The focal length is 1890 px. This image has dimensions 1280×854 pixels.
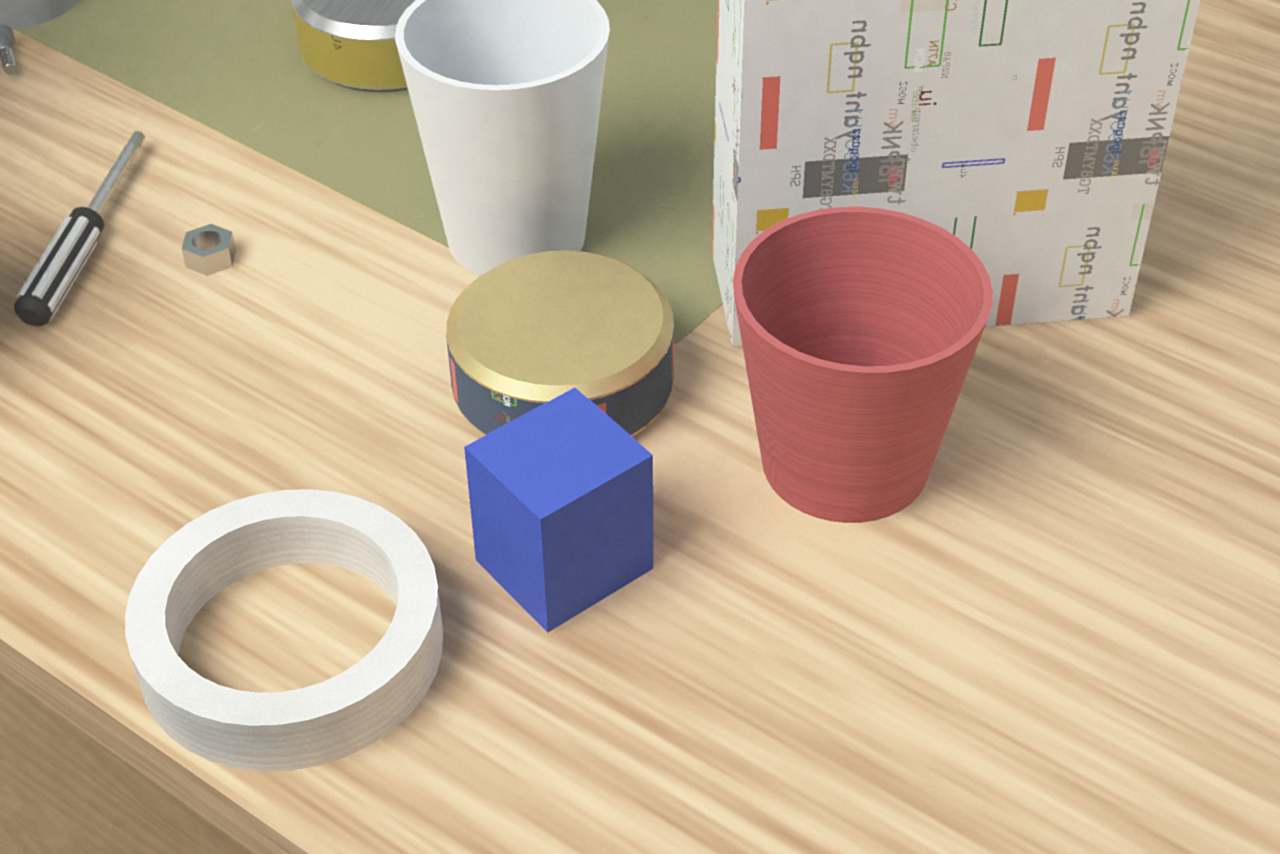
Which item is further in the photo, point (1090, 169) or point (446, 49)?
point (446, 49)

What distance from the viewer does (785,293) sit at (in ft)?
2.218

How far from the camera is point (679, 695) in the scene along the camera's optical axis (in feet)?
2.032

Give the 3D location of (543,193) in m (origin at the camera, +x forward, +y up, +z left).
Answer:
(0.739, 0.091, 0.038)

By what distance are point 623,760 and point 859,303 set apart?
0.636 feet

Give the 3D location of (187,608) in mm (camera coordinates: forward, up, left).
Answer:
(639, -61, 153)

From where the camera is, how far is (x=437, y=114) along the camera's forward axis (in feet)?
2.342

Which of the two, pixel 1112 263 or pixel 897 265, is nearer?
pixel 897 265

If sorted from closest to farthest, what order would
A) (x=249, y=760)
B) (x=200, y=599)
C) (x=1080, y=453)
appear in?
1. (x=249, y=760)
2. (x=200, y=599)
3. (x=1080, y=453)

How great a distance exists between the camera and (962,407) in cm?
71.7

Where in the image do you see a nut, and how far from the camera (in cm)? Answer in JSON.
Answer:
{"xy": [208, 249], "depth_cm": 77.3}

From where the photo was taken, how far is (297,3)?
0.865m

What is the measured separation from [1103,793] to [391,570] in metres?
0.242

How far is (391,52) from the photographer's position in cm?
85.2

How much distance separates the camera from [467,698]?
2.031ft

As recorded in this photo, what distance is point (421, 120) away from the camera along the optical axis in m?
0.729

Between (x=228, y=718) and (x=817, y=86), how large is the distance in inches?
11.51

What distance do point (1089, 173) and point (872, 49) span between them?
0.105 meters
